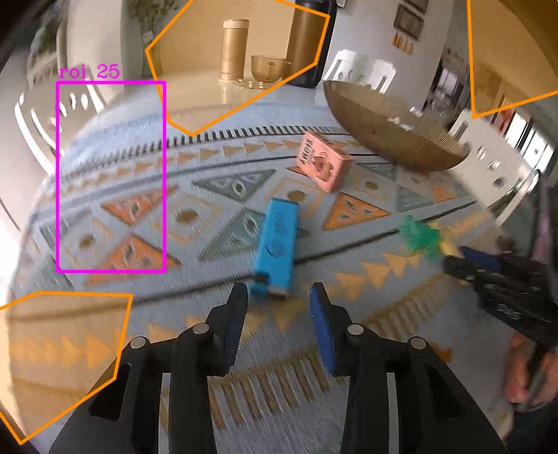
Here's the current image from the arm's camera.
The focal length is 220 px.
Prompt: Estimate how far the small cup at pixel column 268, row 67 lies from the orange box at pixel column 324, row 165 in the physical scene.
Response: 18.2 in

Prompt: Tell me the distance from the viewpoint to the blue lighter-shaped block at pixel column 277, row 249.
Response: 5.5 in

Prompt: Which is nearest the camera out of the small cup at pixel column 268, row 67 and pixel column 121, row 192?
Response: pixel column 121, row 192

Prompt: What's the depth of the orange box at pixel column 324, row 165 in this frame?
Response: 7.6 in

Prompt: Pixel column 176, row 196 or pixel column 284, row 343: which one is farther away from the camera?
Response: pixel column 176, row 196

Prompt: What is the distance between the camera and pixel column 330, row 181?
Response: 7.7 in

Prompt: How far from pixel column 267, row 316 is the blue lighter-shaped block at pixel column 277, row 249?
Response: 1.7 in

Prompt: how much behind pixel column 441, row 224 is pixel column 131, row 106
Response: 4.9 in

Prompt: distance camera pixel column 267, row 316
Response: 4.8 in

